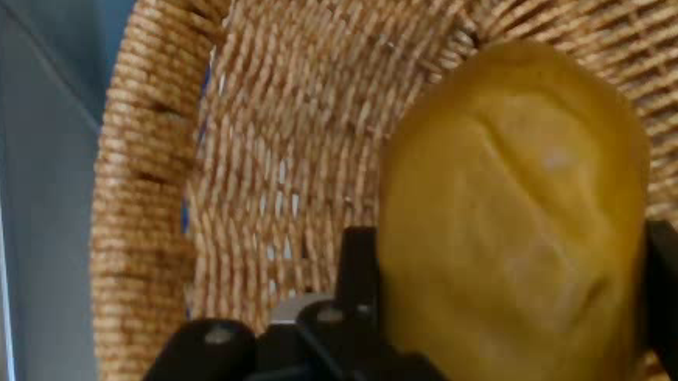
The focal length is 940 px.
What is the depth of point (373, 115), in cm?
24.1
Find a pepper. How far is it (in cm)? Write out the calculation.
Position in the image: (513, 170)
Endpoints: (379, 225), (643, 234)
Size in the image = sqrt((643 - 379)**2 + (234 - 225)**2) = 264 px
Physical size ~ 4.5 cm
Depth = focal length * physical size / size in the image = 940 * 4.5 / 264 = 16.0 cm
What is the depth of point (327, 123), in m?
0.24
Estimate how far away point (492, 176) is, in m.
0.16
